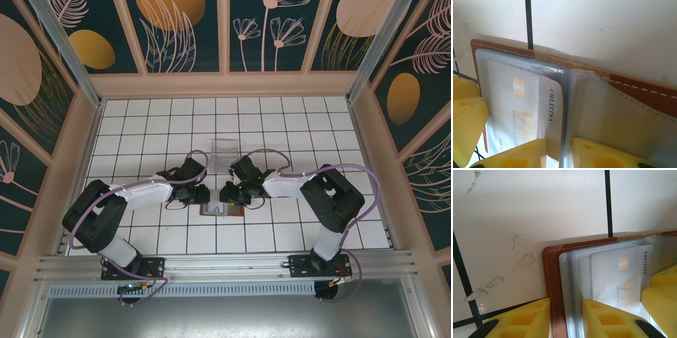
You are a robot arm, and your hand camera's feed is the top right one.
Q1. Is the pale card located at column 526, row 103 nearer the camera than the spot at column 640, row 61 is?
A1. no

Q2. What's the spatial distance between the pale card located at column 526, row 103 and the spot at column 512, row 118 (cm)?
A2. 1.9

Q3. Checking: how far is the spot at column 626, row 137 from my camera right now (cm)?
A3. 7.2

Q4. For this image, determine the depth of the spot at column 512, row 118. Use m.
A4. 0.106

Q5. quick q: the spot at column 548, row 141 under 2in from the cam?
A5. no

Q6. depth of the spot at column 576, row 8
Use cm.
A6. 6.9

